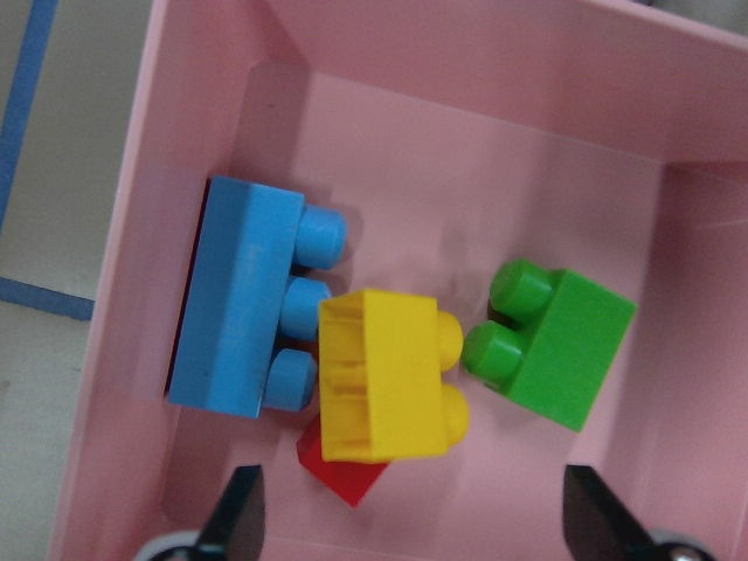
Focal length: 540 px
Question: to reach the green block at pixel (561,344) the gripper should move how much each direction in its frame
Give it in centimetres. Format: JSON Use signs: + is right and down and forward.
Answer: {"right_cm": 6.8, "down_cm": -2.2, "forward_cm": 8.1}

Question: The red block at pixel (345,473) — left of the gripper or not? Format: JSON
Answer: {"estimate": true}

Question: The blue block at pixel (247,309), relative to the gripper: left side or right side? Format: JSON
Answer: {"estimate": "left"}

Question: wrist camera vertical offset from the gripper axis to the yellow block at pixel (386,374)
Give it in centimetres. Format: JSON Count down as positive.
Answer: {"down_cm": -2.4}

